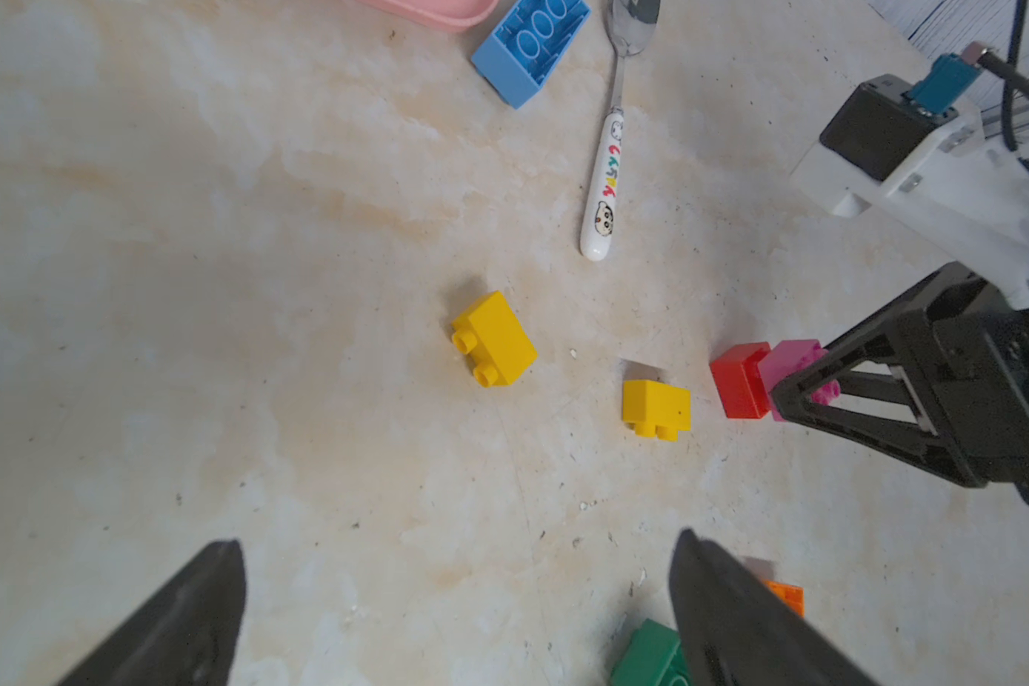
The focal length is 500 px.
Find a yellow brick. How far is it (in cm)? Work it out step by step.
Location: (492, 339)
Edges: (469, 306), (517, 379)
Size in pixels = √((517 - 469)² + (379 - 306)²) = 87 px
Actual size ≈ 3.4 cm
Depth = focal length · actual size / size in pixels = 500 · 3.4 / 87 = 19.5 cm
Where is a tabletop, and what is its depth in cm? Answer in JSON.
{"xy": [105, 265], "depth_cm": 15.3}
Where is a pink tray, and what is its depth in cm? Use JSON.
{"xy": [452, 12], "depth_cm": 23.6}
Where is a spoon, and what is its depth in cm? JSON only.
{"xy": [612, 150], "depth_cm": 26.5}
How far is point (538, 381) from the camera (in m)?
0.227
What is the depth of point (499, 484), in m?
0.208
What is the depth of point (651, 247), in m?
0.282
